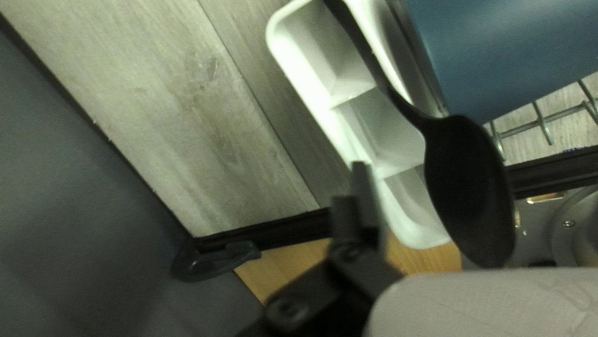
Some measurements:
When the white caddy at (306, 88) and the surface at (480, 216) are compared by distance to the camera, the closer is the surface at (480, 216).
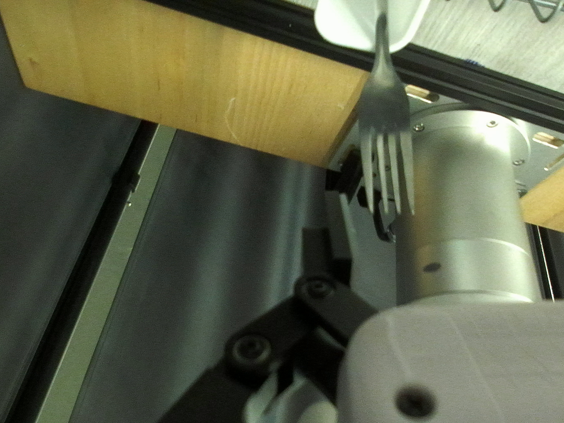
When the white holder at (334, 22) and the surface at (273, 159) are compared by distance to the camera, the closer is the white holder at (334, 22).
